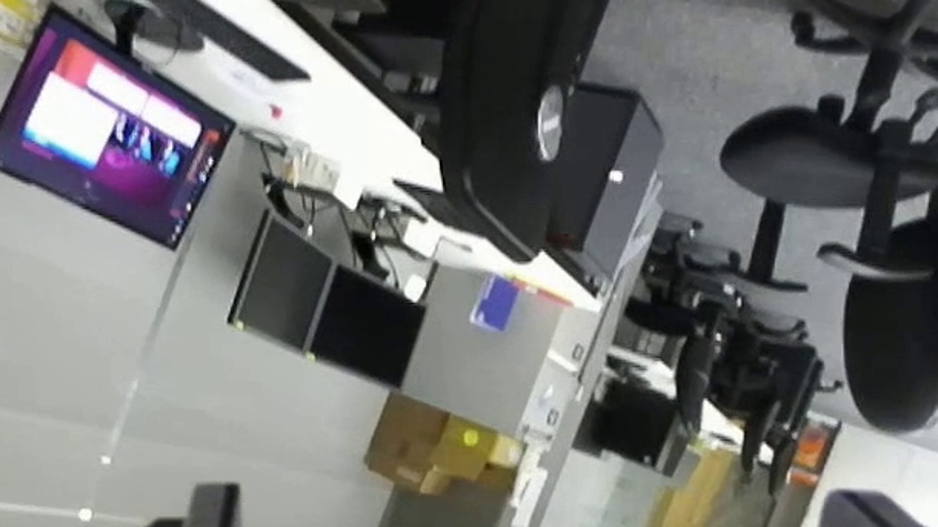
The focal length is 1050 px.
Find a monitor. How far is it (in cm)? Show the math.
Pixel: (109, 137)
Edge pixels: (78, 203), (141, 64)
Size in pixels = √((141 - 78)² + (203 - 64)²) = 153 px
Physical size ≈ 35.0 cm
Depth = focal length · physical size / size in pixels = 1050 · 35.0 / 153 = 240.2 cm
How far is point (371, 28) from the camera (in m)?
2.321
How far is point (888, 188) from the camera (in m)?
2.270
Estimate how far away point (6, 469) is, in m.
2.953
